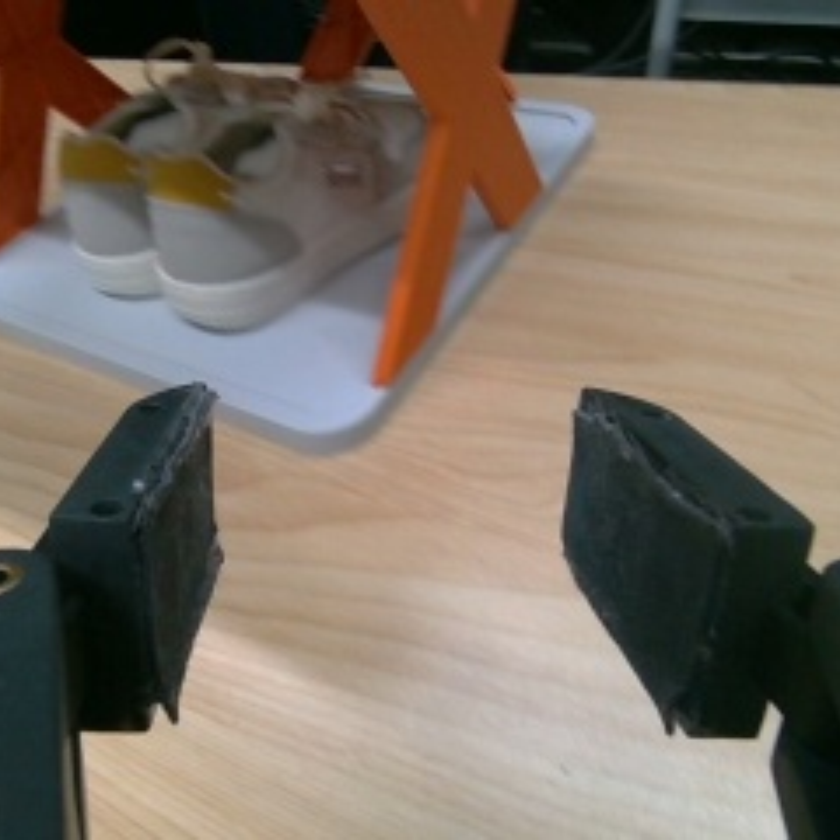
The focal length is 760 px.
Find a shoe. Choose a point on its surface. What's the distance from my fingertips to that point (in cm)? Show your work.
Where the fingertips would meet: at (387, 463), depth ≈ 11.2 cm
Shoe: at (274, 204), depth ≈ 28.9 cm
Forward = object depth - fingertip depth = 28.9 - 11.2 = 17.7 cm
Right of the fingertips ≈ -2.9 cm
Down from the fingertips ≈ -8.8 cm
Distance = sqrt(forward^2 + right^2 + down^2) = sqrt(17.7^2 + (-2.9)^2 + (-8.8)^2) = 20.0 cm
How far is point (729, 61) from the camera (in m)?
1.828
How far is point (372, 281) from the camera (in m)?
0.322
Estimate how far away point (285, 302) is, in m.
0.313
